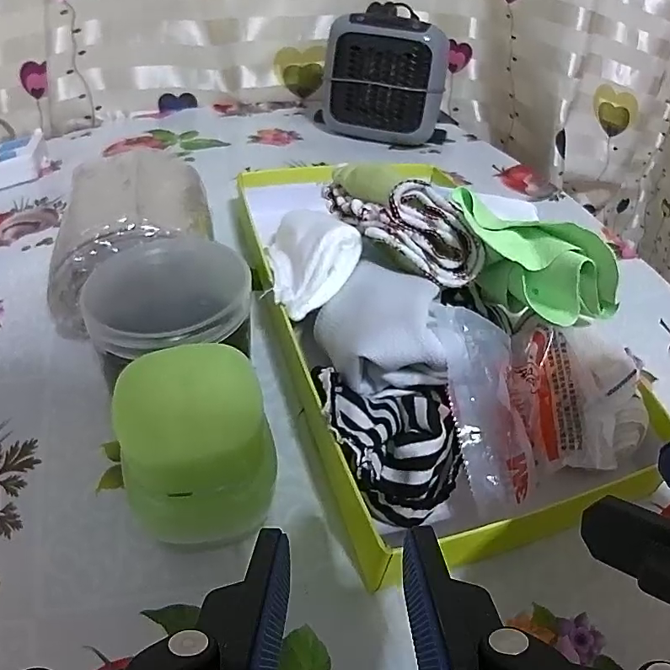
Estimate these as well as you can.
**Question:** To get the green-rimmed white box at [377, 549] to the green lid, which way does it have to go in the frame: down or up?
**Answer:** up

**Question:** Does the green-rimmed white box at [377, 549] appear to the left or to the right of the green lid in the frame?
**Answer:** right

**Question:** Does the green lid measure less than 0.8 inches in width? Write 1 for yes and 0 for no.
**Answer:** 0

